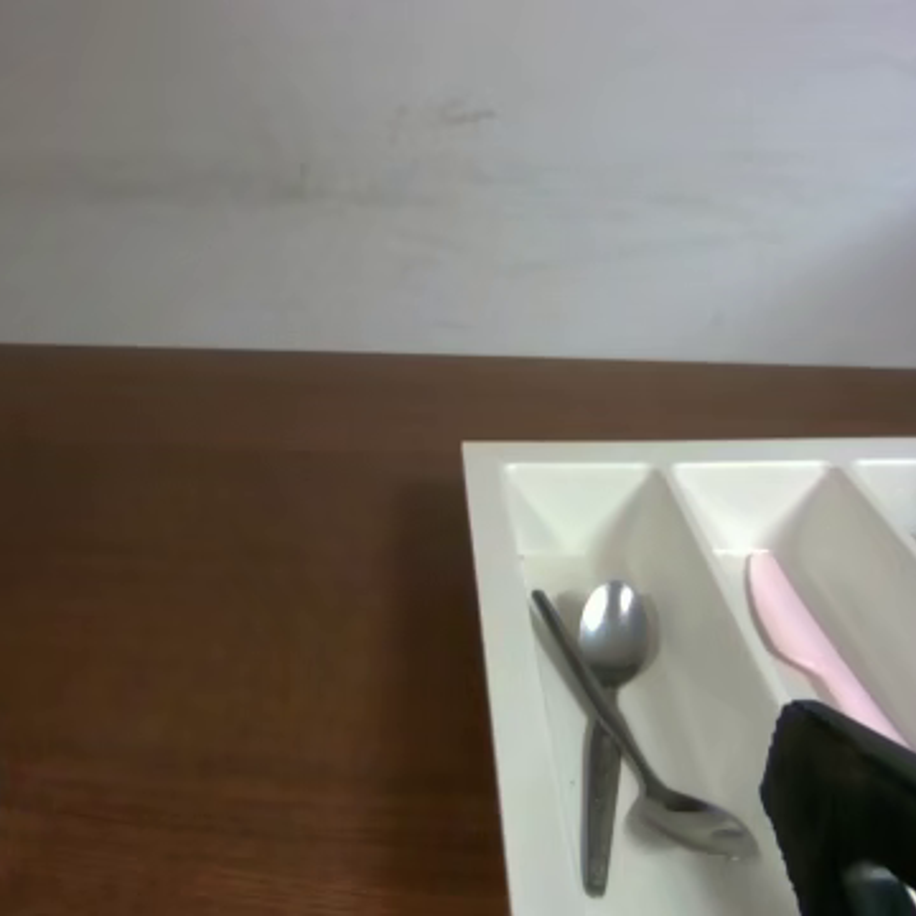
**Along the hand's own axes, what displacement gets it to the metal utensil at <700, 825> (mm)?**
right 106 mm, down 158 mm, forward 122 mm

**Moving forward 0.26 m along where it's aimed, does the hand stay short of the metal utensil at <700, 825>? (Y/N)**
N

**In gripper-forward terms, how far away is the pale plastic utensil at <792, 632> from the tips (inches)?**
8.3 in

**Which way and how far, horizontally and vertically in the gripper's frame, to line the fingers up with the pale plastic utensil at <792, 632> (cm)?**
right 17.3 cm, down 14.8 cm

